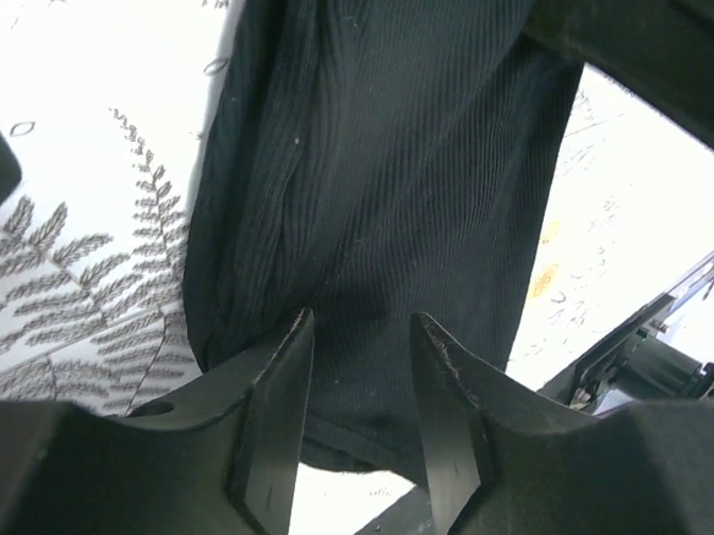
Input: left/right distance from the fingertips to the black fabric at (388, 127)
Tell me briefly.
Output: From here, 8 millimeters right.
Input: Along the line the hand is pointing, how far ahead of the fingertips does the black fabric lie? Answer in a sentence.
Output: That'd be 33 millimeters.
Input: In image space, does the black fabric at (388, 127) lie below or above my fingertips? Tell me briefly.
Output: The black fabric at (388, 127) appears above the fingertips in the image.
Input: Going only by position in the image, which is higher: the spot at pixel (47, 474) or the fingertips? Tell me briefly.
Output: The fingertips are higher in the image.
